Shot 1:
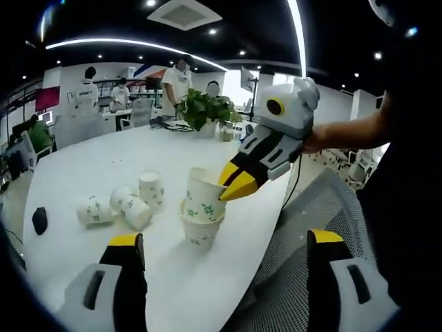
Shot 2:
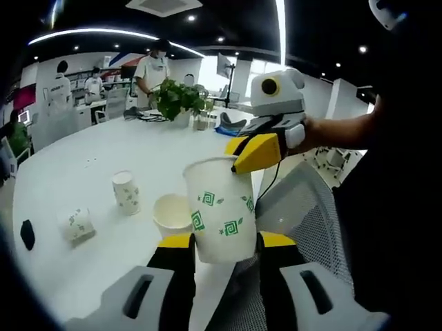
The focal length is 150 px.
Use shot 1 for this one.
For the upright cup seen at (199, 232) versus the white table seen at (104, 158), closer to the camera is the upright cup.
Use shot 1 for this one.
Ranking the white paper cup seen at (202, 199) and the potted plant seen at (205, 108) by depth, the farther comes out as the potted plant.
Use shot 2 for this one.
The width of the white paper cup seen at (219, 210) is 52 mm.
